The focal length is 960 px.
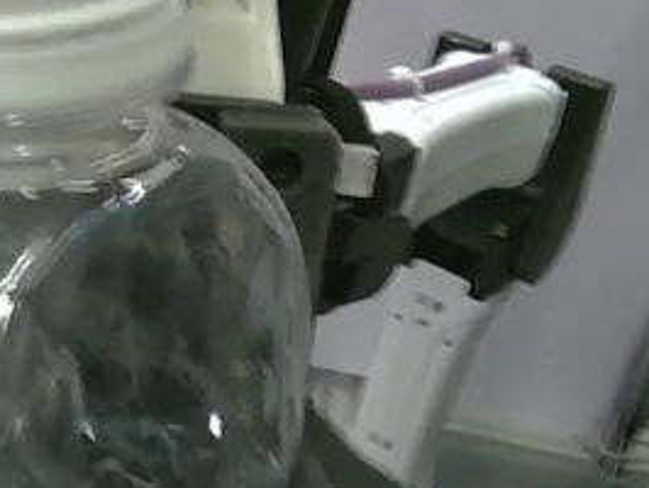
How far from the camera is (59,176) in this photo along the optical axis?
0.275ft

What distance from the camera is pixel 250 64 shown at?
22.8 centimetres

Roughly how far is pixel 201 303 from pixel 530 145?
0.430 metres

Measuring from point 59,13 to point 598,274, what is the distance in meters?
0.885

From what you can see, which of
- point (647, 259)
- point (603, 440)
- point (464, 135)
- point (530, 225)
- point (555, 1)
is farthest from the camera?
point (603, 440)

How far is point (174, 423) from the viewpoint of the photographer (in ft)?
0.304

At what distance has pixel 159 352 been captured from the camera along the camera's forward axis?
9.0 cm

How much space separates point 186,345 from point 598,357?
919mm

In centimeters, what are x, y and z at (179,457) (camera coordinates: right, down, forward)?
(-1.4, 2.1, 9.4)

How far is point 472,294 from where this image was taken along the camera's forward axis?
0.564 m

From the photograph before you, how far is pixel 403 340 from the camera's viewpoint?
23.18 inches

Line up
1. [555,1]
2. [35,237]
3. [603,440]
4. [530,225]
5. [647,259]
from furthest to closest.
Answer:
1. [603,440]
2. [647,259]
3. [555,1]
4. [530,225]
5. [35,237]

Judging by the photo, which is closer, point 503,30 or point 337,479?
point 337,479

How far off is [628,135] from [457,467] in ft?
1.116

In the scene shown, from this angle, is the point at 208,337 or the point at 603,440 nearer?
the point at 208,337

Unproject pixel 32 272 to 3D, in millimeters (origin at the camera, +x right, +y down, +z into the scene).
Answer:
(-26, 2, 83)

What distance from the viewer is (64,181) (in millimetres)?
84

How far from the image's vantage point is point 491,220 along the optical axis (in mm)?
542

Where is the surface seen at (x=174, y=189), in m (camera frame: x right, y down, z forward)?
(-0.014, -0.005, 0.090)

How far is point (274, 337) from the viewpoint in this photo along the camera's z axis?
10.1 cm

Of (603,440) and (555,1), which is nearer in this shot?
(555,1)

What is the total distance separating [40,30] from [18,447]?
0.038m

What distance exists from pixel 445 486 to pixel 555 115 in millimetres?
501
